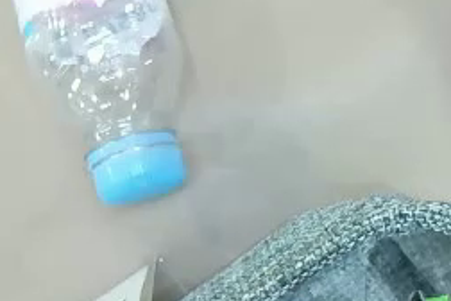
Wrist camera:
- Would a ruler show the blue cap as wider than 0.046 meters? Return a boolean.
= false
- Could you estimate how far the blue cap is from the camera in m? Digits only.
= 0.219
